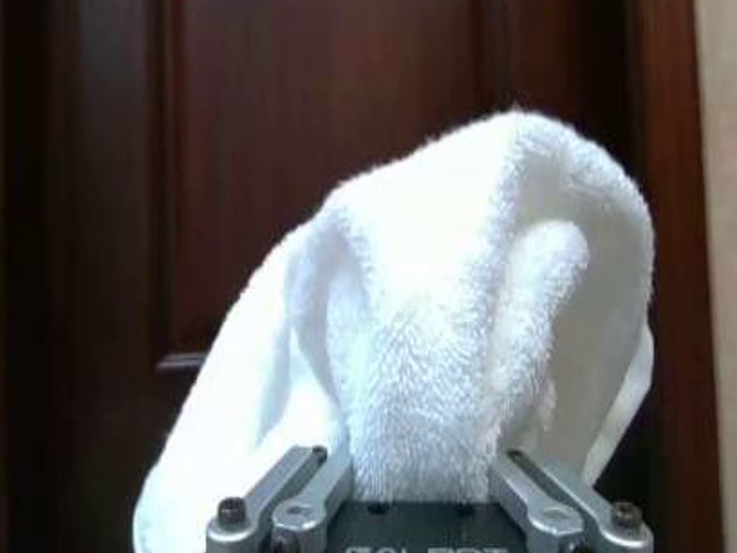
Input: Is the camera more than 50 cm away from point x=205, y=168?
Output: Yep.
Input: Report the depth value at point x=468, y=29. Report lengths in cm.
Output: 75.5
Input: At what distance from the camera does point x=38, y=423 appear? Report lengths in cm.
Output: 65.4
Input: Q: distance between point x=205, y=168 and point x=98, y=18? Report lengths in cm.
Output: 18.6
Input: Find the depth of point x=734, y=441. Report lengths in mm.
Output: 687
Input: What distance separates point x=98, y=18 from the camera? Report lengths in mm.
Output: 710
